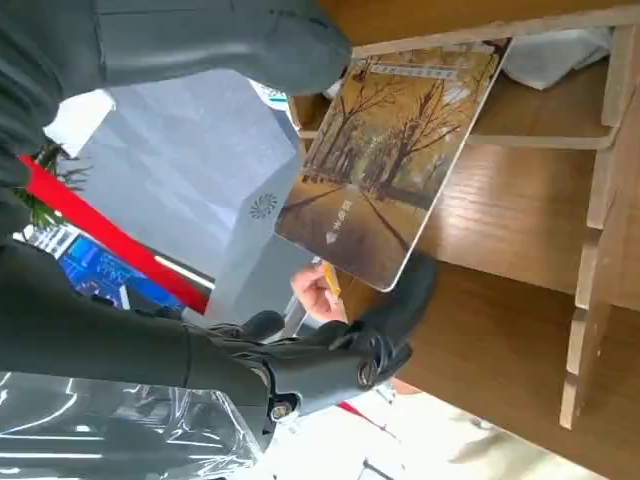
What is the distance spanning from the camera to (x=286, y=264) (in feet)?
4.057

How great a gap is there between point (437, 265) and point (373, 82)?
10.6 centimetres

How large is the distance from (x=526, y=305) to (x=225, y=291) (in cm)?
101.6

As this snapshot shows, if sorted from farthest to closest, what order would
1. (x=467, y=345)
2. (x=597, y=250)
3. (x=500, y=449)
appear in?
(x=500, y=449), (x=467, y=345), (x=597, y=250)

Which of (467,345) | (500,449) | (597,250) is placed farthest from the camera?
(500,449)

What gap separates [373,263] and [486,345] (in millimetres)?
91

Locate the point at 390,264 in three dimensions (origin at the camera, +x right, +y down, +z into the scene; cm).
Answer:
(1.8, 0.6, 11.4)

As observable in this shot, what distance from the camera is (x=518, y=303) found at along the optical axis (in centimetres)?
18.5

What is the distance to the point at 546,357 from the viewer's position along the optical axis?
6.58 inches

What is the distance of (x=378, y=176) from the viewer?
124mm

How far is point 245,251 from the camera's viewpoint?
118.6 centimetres

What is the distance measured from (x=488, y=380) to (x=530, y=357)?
0.061ft

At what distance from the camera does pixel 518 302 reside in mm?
185

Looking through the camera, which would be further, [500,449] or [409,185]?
[500,449]

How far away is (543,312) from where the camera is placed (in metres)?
0.178

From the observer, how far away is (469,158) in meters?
0.168

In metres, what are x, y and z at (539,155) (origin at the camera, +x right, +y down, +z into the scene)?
(0.076, -0.029, 0.150)

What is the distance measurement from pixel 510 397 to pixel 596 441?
0.097 ft

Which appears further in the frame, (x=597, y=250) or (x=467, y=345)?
(x=467, y=345)

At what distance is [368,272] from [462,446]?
2.311ft

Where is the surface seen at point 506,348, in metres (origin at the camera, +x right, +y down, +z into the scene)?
(0.076, 0.044, 0.175)

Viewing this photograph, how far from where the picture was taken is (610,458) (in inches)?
5.57
